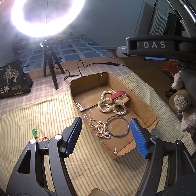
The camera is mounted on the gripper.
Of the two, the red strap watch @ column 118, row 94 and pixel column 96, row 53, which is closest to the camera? the red strap watch @ column 118, row 94
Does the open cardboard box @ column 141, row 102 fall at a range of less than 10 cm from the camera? no
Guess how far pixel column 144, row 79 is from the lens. 110.2 cm
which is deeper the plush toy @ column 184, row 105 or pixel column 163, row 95 pixel column 163, row 95
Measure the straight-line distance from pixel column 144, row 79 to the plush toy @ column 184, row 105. 117.3 cm
